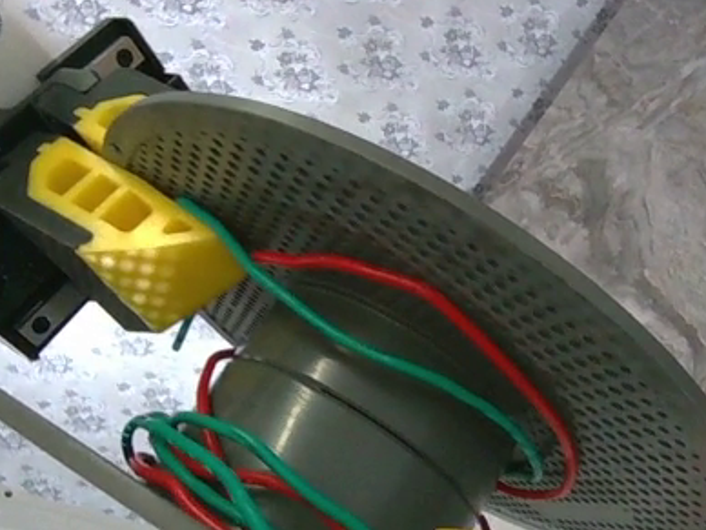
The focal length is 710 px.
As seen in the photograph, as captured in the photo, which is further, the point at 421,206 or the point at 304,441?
the point at 304,441

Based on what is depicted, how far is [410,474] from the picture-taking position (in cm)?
16.1

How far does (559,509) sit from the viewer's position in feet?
0.673

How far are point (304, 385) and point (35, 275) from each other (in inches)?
4.45

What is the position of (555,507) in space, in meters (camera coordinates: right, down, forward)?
(0.061, 0.073, 0.205)

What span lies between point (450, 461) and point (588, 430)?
0.033 meters

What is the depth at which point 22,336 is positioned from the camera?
0.237 metres

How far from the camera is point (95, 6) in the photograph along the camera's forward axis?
0.683 meters

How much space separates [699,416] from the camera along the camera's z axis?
4.80 inches

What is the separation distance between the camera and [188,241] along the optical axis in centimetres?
18.2

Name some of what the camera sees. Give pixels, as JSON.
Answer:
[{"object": "cables", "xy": [235, 501]}]

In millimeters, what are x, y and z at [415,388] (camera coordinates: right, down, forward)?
(15, 29, 165)

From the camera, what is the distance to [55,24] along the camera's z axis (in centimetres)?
68.3

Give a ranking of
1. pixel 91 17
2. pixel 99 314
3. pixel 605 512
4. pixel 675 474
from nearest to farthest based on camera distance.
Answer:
pixel 675 474 → pixel 605 512 → pixel 91 17 → pixel 99 314

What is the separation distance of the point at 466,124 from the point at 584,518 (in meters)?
0.635

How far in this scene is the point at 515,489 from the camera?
0.203 meters

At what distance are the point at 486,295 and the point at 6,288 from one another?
0.160 metres

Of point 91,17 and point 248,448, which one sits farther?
point 91,17
